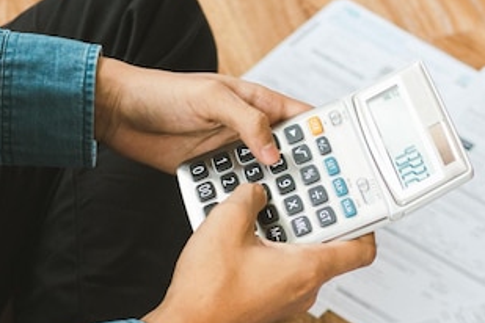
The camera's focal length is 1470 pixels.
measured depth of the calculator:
0.911 m.
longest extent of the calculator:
0.171 m.
